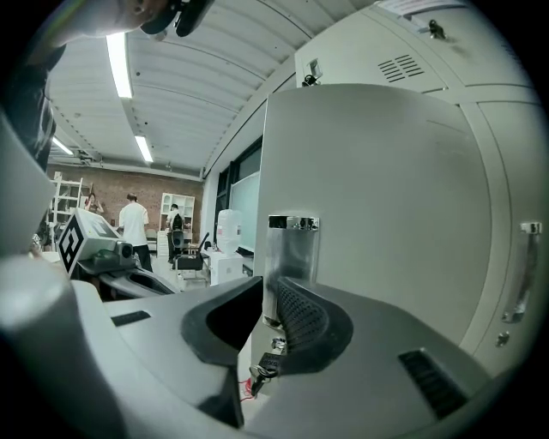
Taking depth into account, the point at x=232, y=144 and the point at x=184, y=255 are 2.31 meters apart.
The point at x=223, y=132 appears at a camera distance of 2.23 meters.
Of the point at x=295, y=287 and the point at x=232, y=144, the camera is farther from the point at x=232, y=144.
As the crow flies, the point at x=223, y=132 to the point at x=175, y=148 is 1.48 meters.
The camera sees the point at x=203, y=198 at a depth of 3.80 meters.
The point at x=175, y=148 has a depth from the camera of 2.58 meters.
From the viewpoint of this photo, the point at x=249, y=241 is 2.02 meters away.
